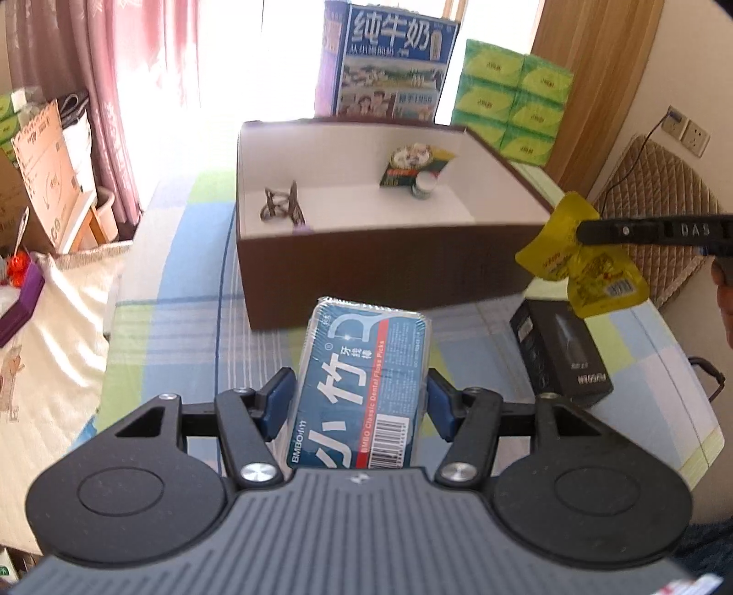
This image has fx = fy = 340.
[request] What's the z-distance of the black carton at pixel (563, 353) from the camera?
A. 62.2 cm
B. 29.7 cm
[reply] B
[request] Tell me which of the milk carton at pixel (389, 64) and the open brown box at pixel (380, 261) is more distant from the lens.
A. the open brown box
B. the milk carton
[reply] B
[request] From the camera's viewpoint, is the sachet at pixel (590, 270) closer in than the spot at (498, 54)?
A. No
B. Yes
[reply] B
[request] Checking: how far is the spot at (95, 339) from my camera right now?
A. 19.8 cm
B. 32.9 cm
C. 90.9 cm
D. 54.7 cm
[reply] D
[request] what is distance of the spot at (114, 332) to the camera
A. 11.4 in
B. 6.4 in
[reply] A
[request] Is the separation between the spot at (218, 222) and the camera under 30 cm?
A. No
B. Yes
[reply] A
